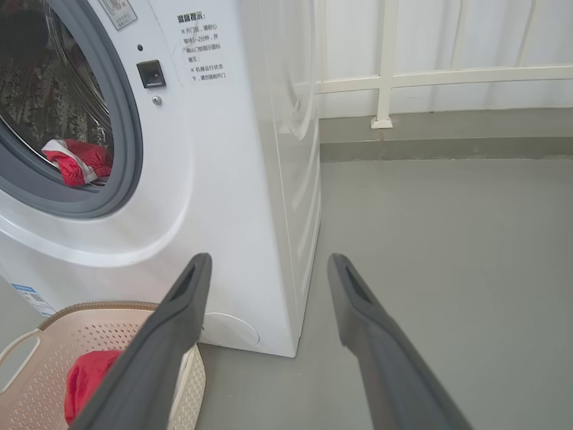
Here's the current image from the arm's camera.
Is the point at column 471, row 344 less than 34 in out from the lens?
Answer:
yep
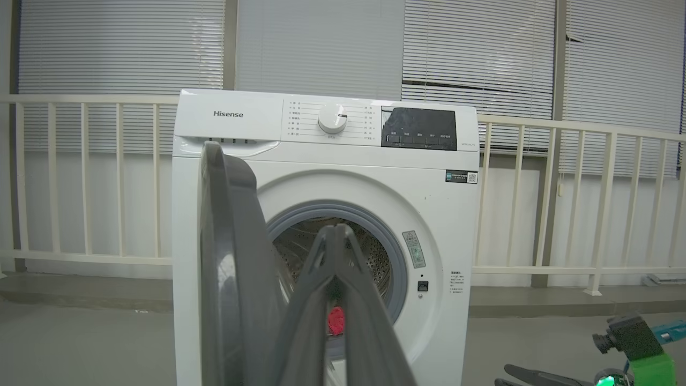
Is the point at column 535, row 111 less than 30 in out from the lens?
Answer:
nope
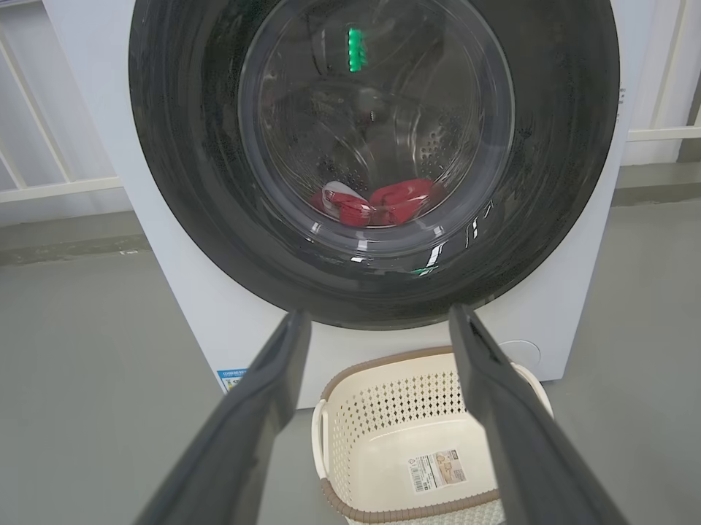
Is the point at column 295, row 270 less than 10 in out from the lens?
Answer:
nope
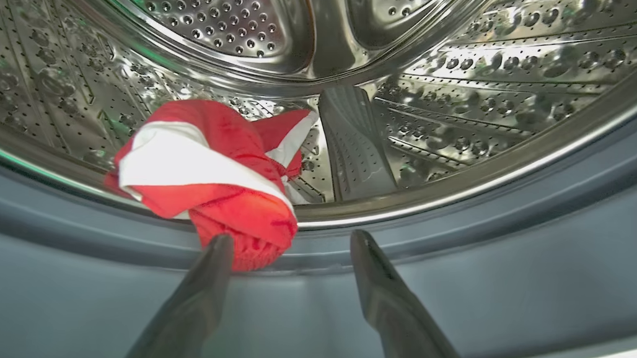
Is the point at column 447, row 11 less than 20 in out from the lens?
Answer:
yep
